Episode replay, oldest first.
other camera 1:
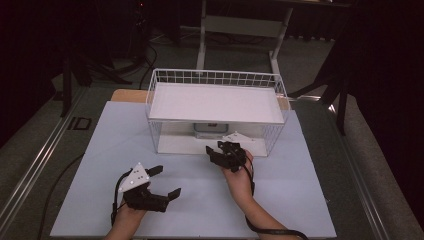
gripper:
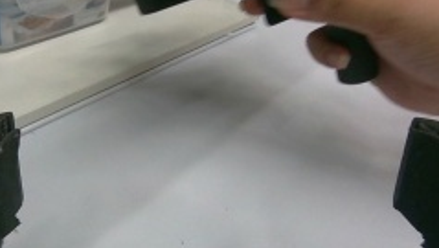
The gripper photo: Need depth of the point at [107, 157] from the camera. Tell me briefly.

0.234 meters, roughly.

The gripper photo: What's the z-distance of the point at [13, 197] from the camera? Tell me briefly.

About 0.084 meters.

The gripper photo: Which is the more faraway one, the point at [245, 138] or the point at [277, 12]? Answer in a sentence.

My answer is the point at [245, 138].

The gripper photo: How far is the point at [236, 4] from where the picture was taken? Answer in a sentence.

It's about 0.431 meters away.

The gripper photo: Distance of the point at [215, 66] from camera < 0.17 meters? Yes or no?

No.

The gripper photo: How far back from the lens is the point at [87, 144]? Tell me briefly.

Approximately 0.238 meters.

